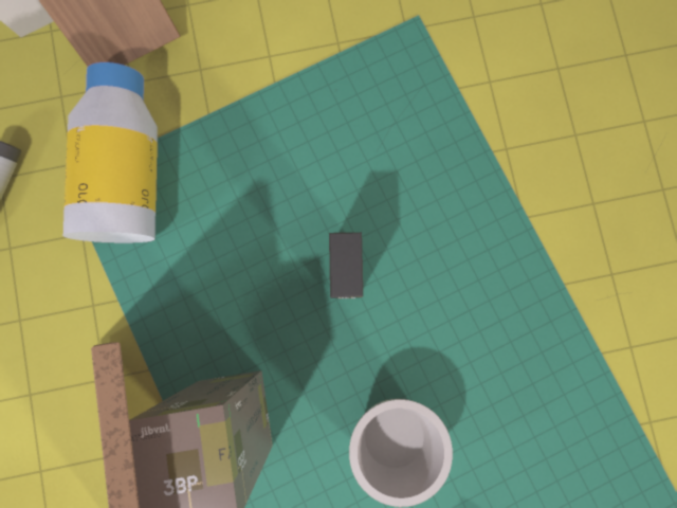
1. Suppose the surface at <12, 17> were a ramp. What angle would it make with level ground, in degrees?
90
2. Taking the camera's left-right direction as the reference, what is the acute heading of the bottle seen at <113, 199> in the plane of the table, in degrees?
89
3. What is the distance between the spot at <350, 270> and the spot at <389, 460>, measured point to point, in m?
0.12
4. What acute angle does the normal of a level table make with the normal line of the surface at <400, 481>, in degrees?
79
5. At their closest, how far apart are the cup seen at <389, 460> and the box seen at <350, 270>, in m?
0.05
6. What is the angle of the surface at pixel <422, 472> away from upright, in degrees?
11
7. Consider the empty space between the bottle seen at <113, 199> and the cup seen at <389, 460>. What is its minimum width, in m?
0.15
